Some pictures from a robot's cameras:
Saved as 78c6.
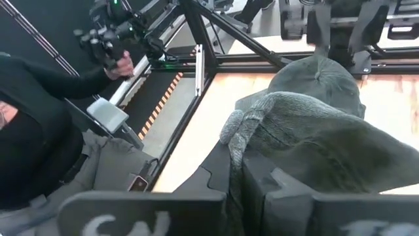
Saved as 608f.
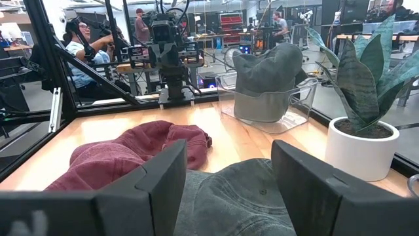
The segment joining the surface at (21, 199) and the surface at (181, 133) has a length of 41.6 cm.
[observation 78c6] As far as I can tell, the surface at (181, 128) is 60.9 cm from the camera.
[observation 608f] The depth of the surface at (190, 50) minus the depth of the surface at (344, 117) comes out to 21.7 cm.
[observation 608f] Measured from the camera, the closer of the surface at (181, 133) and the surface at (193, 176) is the surface at (193, 176).
